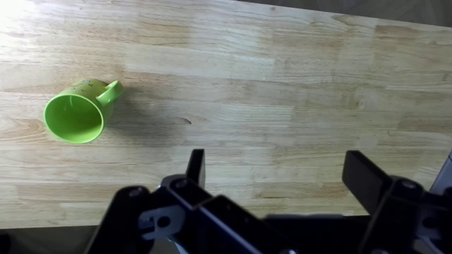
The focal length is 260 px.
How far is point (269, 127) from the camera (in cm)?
57.6
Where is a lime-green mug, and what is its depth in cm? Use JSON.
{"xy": [81, 109], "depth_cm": 49.0}
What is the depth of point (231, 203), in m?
0.094
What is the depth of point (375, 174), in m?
0.127
